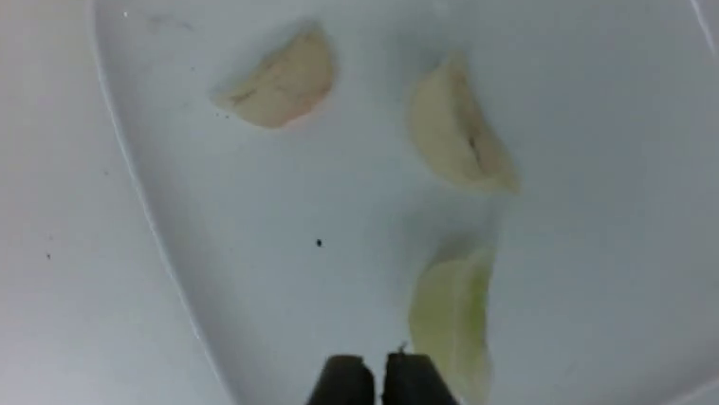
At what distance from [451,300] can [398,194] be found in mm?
44

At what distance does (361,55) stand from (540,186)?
0.278 ft

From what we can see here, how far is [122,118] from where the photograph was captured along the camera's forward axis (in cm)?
29.4

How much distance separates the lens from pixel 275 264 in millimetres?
310

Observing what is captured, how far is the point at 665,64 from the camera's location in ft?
1.116

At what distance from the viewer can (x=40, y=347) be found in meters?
0.299

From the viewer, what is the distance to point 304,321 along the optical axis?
0.311m

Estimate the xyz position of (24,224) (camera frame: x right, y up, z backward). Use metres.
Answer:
(-0.117, -0.008, -0.301)

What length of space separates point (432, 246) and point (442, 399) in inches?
8.70

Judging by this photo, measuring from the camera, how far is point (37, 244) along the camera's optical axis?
301mm

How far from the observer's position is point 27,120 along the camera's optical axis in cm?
30.3

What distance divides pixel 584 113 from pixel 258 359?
156 mm

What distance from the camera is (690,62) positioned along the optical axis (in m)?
0.342

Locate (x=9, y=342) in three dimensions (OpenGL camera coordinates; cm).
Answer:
(-12.1, -4.9, -29.7)

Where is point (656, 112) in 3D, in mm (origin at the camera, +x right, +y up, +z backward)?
(117, 36, -339)

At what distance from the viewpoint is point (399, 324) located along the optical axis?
1.039ft

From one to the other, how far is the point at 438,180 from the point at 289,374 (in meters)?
0.090

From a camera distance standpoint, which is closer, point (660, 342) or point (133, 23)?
point (133, 23)
